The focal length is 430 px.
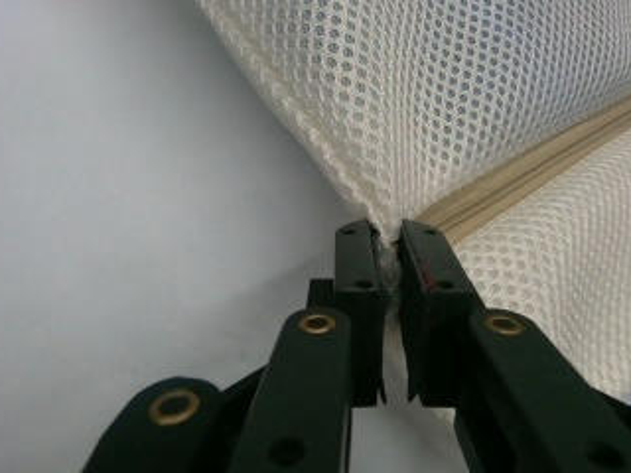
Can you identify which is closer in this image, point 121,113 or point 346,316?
point 346,316

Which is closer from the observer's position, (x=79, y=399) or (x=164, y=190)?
(x=79, y=399)

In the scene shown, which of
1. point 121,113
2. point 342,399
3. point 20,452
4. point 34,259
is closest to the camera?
point 342,399

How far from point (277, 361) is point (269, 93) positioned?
0.091 m

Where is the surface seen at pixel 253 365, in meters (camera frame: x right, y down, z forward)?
(-0.017, 0.036, 0.122)

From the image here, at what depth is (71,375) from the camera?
0.115m

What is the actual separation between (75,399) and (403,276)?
0.289 feet

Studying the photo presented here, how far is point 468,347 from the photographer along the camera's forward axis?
70 millimetres

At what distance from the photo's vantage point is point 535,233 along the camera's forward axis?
12.8 cm

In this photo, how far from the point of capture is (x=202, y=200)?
14.7cm

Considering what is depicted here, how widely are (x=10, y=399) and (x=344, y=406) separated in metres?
0.098

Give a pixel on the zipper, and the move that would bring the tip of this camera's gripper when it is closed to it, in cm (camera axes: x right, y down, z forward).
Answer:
(564, 156), offset (8.0, -3.9, 4.7)

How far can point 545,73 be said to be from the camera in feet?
0.543

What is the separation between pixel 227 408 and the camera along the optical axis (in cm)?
6.2

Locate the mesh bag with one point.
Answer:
(476,109)

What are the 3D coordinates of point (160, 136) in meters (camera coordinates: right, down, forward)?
(-0.055, -0.036, 0.158)

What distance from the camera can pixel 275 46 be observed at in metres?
0.127

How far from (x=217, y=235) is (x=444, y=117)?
0.087 m

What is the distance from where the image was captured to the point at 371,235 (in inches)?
3.94
